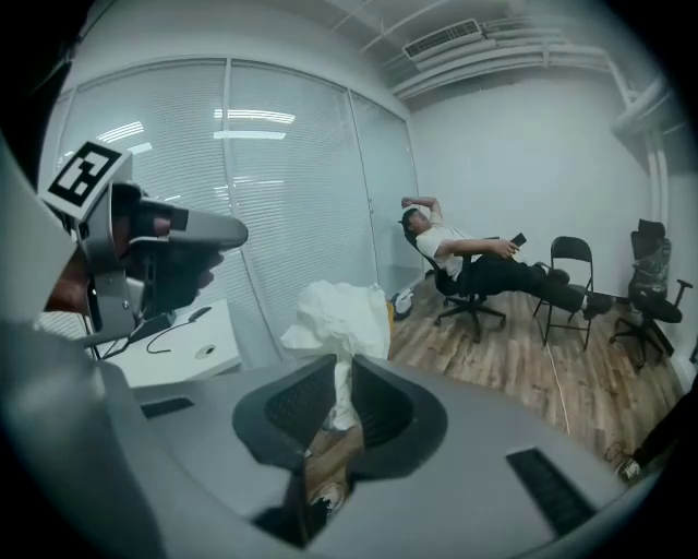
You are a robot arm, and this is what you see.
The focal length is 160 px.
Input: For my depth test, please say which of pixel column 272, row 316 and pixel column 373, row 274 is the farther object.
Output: pixel column 373, row 274
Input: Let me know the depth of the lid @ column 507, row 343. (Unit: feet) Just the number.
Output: not found
